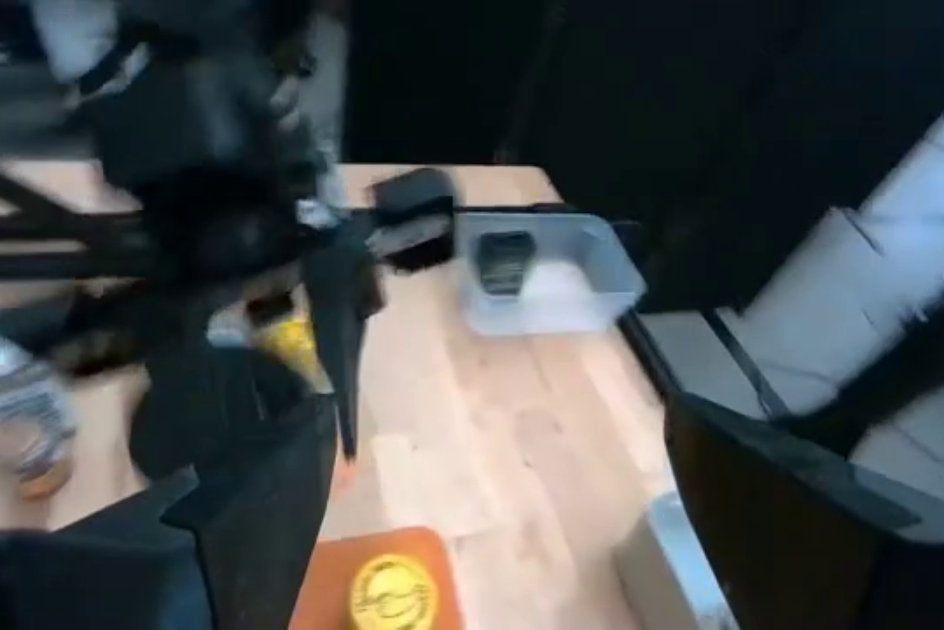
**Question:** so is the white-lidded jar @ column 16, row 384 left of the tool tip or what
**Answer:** yes

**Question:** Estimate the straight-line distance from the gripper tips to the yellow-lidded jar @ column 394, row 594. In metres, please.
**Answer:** 0.236 metres

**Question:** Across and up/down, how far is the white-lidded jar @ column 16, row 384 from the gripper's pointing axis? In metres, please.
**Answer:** 0.293 metres left; 0.116 metres down

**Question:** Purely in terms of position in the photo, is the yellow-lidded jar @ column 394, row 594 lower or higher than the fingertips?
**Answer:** lower

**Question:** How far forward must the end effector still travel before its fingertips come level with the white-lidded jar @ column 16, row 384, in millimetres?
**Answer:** 236 millimetres

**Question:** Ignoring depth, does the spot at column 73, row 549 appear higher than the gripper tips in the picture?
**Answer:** no

